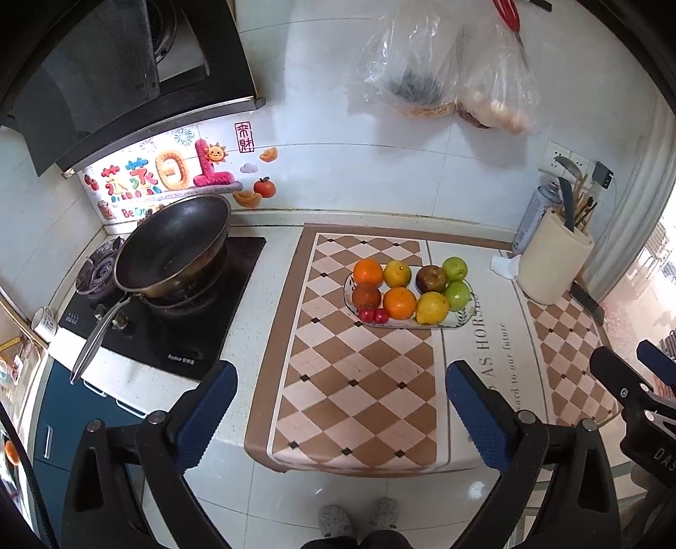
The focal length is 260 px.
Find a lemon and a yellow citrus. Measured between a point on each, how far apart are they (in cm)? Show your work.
Lemon: pixel (432, 307), depth ≈ 43.4 cm
Yellow citrus: pixel (397, 273), depth ≈ 49.1 cm
Offset across the image ≈ 8.0 cm
Depth offset = 49.1 − 43.4 = 5.7 cm
Distance = √(offset across the image² + depth offset²) = √(8.0² + 5.7²) = 9.8 cm
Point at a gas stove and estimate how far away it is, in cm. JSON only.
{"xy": [168, 321], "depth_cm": 48.1}
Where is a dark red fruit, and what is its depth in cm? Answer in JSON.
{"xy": [367, 296], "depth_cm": 46.0}
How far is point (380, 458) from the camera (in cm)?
32.5
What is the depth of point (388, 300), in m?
0.459
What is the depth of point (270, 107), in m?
0.446
